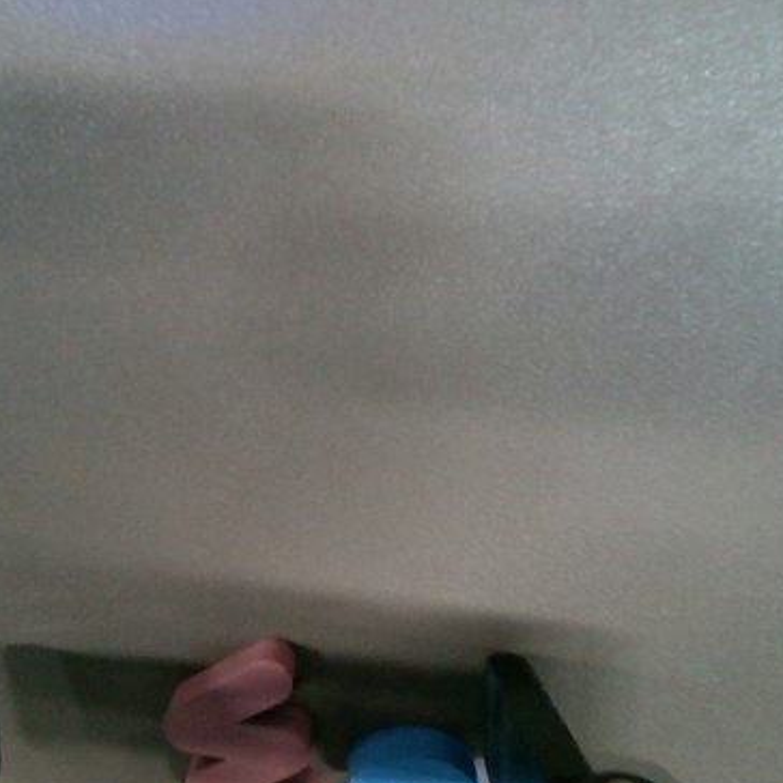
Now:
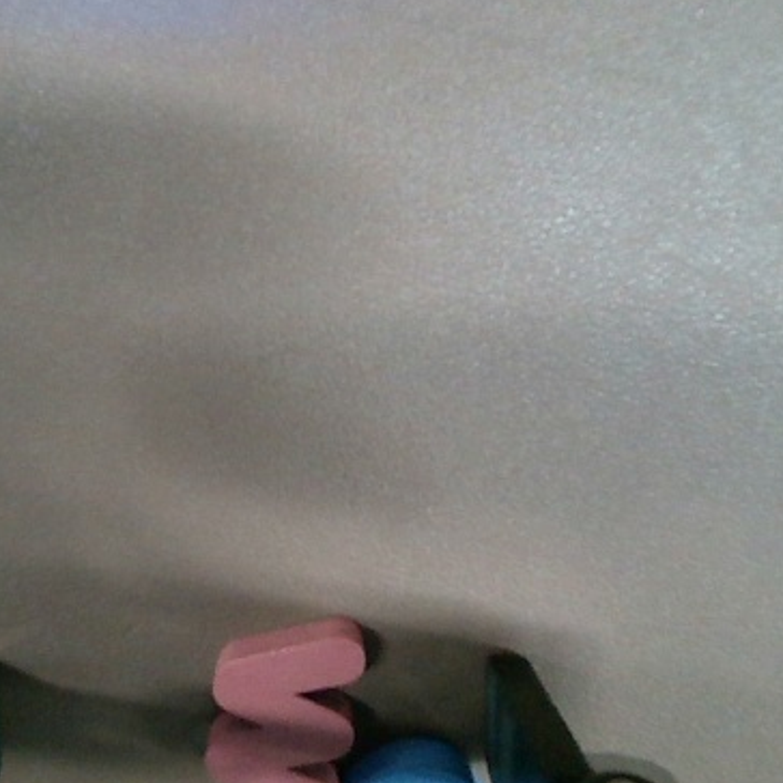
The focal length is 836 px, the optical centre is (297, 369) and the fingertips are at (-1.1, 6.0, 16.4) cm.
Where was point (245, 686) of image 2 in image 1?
[194, 718]
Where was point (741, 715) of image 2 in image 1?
[765, 710]
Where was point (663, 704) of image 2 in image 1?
[680, 701]
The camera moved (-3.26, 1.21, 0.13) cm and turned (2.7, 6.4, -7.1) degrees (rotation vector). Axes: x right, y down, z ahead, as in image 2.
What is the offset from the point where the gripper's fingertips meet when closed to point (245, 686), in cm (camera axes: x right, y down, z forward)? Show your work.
In image 1: (194, 718)
Lens distortion: small
Corrected for the turn = (194, 718) rotated by (-2.7, -6.4, 7.1) degrees = (47, 752)
Parallax in x = 47 − 245 = -198 px
Pixels from centre = 47 − 297 = -250 px
Depth = (focal length × move right − pixels from centre × move ahead) ÷ parallax = (836 × (-3.26) − (-250) × 0.13) ÷ (-198) = (-2725.36 − (-32.5)) ÷ (-198) = -2692.86 ÷ (-198) = 13.6 cm
Right of the camera = (x − centre x) × depth ÷ focal length = (245 − 297) × 13.6 ÷ 836 = -0.8 cm
Down from the camera = (y − centre y) × depth ÷ focal length = (686 − 369) × 13.6 ÷ 836 = 5.2 cm
Offset = (right, down, depth) − fingertips = (-0.8, 5.2, 13.6) − (-1.1, 6.0, 16.4) = (0.3, -0.8, -2.8) cm
Would the fingertips close on that exact spot? maybe
